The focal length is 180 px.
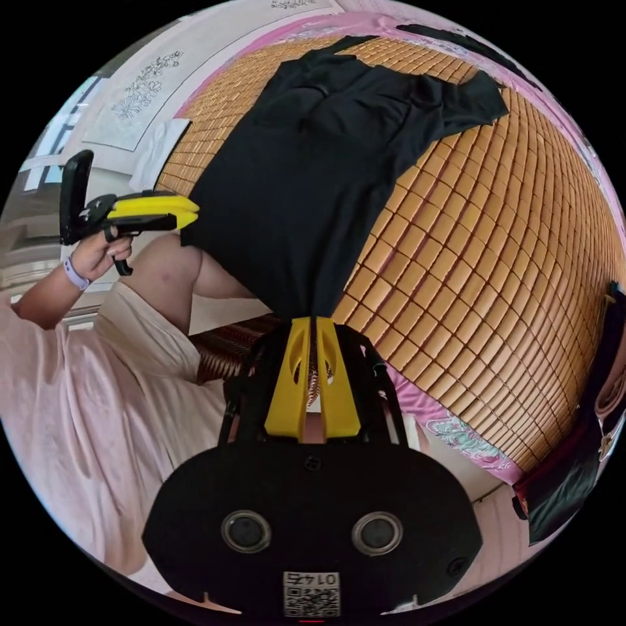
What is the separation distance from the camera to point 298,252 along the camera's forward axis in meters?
0.23

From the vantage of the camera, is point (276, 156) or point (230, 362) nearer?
point (276, 156)

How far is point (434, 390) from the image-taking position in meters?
0.19

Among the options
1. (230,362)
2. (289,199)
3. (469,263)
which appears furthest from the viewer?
(230,362)

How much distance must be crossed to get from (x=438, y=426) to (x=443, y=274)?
22.4cm

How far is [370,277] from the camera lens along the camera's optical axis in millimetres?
207

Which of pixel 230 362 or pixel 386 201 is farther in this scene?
pixel 230 362

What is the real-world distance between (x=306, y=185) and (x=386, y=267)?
0.15m

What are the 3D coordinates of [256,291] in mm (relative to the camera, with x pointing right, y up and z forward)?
(-91, 45, 293)

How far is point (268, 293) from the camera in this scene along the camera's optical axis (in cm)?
27.6

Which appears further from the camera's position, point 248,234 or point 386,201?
point 248,234

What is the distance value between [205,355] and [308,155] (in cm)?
41.1

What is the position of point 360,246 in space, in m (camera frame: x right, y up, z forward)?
(0.057, 0.084, 0.199)

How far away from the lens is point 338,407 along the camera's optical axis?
0.07 meters

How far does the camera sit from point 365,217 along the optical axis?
0.624 ft

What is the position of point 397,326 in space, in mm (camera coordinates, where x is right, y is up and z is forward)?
(102, -10, 203)

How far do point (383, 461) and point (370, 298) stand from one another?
0.611 ft

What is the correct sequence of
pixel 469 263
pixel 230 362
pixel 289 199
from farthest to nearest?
pixel 230 362, pixel 289 199, pixel 469 263

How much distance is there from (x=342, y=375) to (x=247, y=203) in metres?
0.29

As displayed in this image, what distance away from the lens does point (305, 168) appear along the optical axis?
0.20 metres

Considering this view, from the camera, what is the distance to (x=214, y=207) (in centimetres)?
26.8

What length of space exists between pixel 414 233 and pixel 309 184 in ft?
0.48

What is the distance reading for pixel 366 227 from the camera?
0.632 ft
